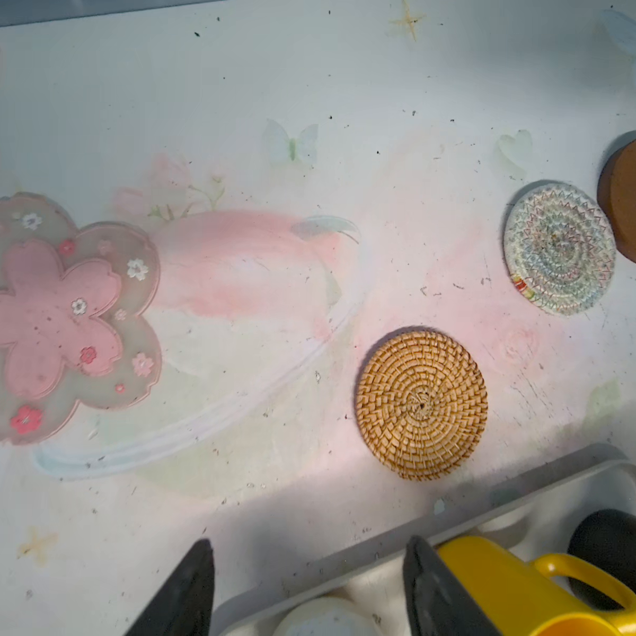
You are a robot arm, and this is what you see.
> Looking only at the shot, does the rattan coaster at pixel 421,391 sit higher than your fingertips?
Yes
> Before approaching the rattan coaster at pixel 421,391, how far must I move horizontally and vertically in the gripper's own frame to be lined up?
Right: 8.7 centimetres / down: 7.4 centimetres
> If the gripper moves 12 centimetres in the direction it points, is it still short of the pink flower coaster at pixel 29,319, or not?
Yes
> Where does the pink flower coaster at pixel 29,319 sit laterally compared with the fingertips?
Left: 18.8 centimetres
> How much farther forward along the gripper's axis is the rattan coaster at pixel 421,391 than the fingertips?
16.8 centimetres
